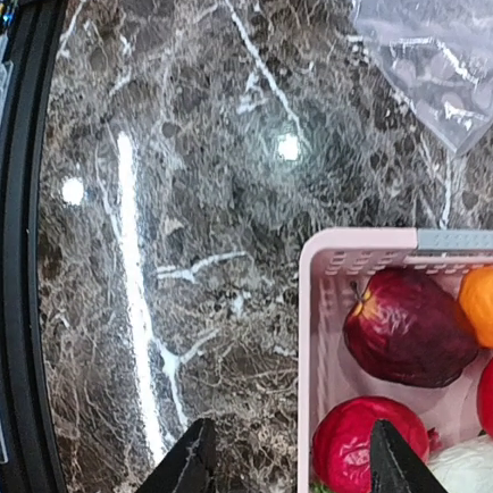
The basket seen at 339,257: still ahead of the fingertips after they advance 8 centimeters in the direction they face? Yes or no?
yes

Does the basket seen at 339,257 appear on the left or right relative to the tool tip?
right

